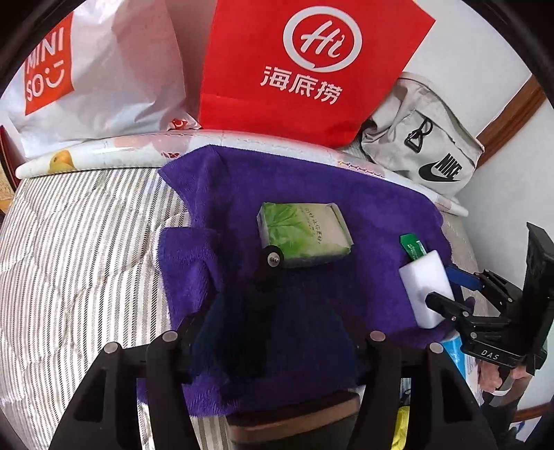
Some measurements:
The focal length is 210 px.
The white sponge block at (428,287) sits 18.6 cm from the camera.
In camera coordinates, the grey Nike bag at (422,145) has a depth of 25.5 cm.
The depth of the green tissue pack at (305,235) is 16.9 cm.
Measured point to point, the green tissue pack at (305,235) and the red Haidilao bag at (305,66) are 18.4 cm apart.
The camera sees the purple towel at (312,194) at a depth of 22.1 cm.
